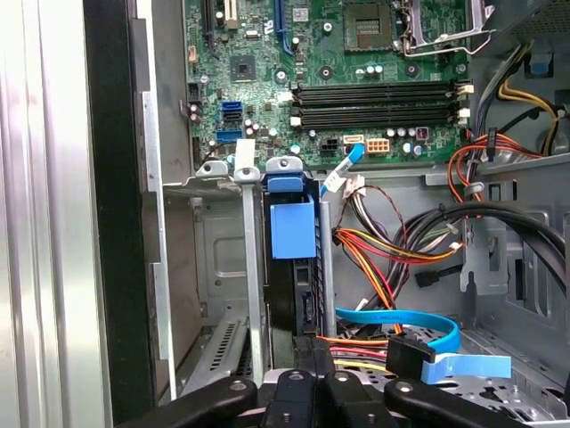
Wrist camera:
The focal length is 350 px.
Give me the range from the camera to the disk at <292, 294>. Use cm. Write numbers in words. seventeen centimetres
Depth reading at pixel <212, 259> (cm)? Write numbers in words. thirty-three centimetres
distance from camera to pixel <557, 20> (cm)? Write numbers in words. twenty-six centimetres
How far does the camera sit from pixel <304, 359> (cm)? Write numbers in words. fourteen centimetres
I want to know how far pixel <284, 160> is from the camera. Use cm. Write numbers in words. seventeen centimetres
Depth to pixel <134, 151>, please. Use cm. Write numbers in words. fifteen centimetres
Given 20 centimetres, is pixel <269, 152> nearer the camera than that? Reply YES or NO. NO
the depth at pixel <51, 366> (cm)? Write numbers in words. thirty-three centimetres
